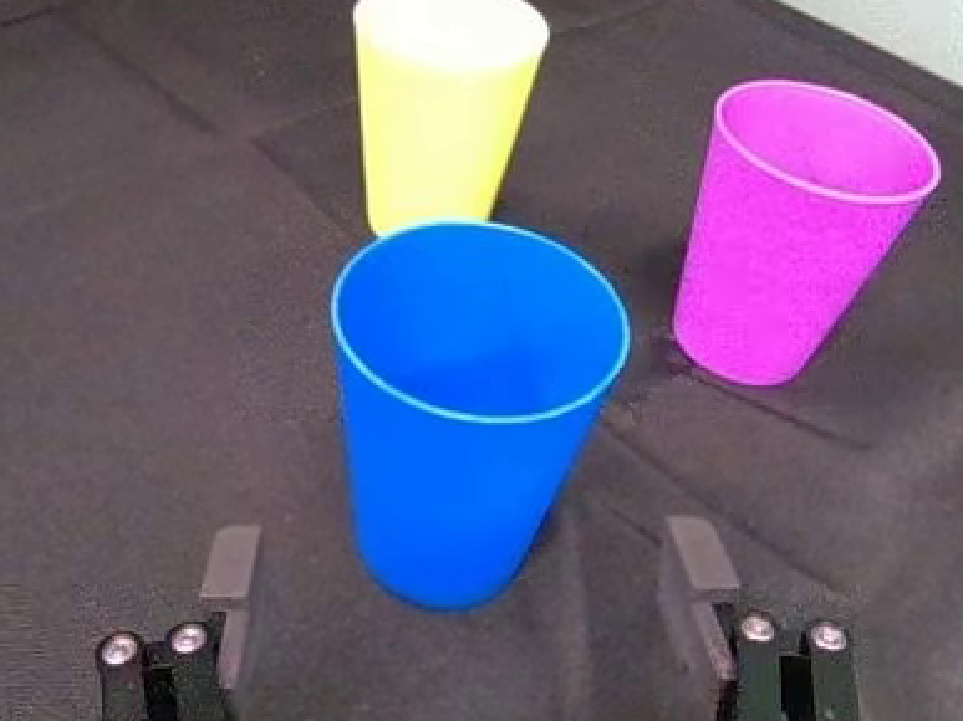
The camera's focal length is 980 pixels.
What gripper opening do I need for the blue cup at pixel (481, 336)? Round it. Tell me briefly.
Approximately 2 inches.
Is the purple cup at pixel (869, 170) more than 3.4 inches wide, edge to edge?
no
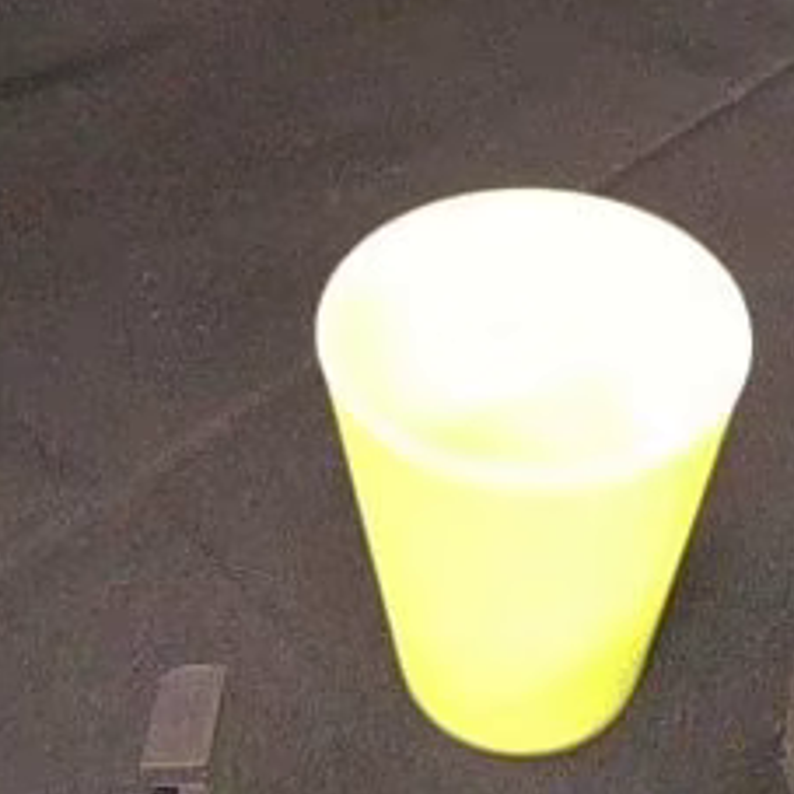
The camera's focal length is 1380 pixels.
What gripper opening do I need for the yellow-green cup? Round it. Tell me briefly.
Approximately 2 inches.
